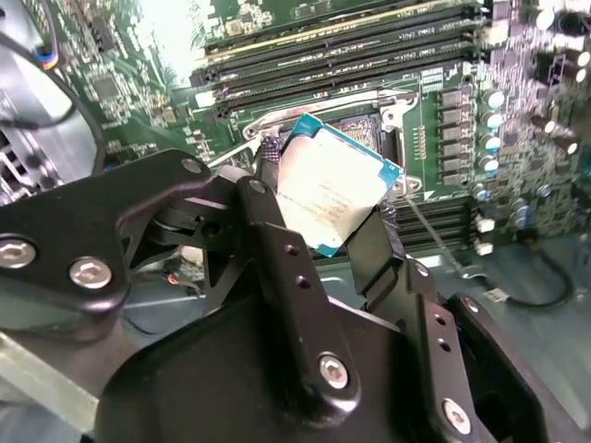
The spot at column 459, row 405 and the cpu near column 335, row 185: distance?
(A) 7 in
(B) 4 in
Answer:
(B)
How distant is the spot at column 425, row 168 from the spot at column 241, row 147?
(A) 7 in
(B) 5 in
(C) 3 in
(D) 2 in
Answer:
(B)
What's the camera's distance to the cpu near column 335, row 185?
(A) 3 in
(B) 1 in
(C) 2 in
(D) 6 in
Answer:
(D)
Is the spot at column 459, row 405 at less than 5 in from the camera?
(A) No
(B) Yes
Answer:
(B)
between the spot at column 193, row 305 and the spot at column 425, row 168 which is further from camera
(A) the spot at column 193, row 305
(B) the spot at column 425, row 168
Answer:
(A)
For this image, determine the depth of the spot at column 407, row 279.
(A) 4 in
(B) 2 in
(C) 9 in
Answer:
(A)
I'd like the distance from the camera to the spot at column 108, row 50.
(A) 13 in
(B) 8 in
Answer:
(B)
